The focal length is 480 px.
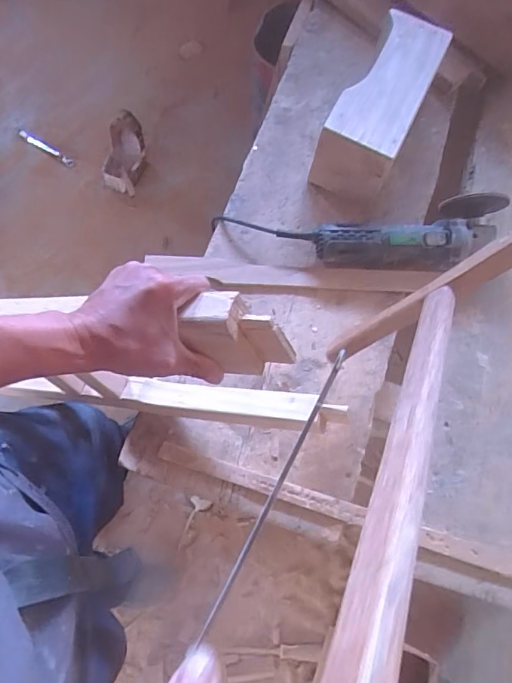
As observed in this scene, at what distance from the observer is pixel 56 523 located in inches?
18.55

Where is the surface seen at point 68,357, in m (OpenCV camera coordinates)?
(-0.146, 0.013, 0.373)

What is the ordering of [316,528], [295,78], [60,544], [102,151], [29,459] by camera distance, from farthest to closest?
[102,151] → [295,78] → [316,528] → [29,459] → [60,544]

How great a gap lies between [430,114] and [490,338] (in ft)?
1.359

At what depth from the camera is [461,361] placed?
2.245 ft

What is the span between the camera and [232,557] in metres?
1.203

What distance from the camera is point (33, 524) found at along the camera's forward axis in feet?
1.465

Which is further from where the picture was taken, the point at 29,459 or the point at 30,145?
the point at 30,145

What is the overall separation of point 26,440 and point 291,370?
1.131 ft

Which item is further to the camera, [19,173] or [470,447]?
[19,173]

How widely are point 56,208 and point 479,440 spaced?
1.412 m

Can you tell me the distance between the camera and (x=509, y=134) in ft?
2.653

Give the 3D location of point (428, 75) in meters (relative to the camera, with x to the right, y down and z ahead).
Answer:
(0.257, -0.396, 0.708)

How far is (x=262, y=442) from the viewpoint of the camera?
2.063 feet

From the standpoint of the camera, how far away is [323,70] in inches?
34.42

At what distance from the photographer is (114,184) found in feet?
5.100

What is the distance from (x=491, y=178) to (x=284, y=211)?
0.350 m

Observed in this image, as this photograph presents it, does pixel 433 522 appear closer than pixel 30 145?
Yes

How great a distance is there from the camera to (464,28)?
2.715ft

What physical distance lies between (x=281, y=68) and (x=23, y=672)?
0.897 metres

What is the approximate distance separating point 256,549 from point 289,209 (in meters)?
0.866

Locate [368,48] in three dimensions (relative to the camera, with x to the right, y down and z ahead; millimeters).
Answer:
(205, -536, 867)

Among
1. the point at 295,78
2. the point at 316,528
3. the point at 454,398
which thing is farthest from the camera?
the point at 295,78
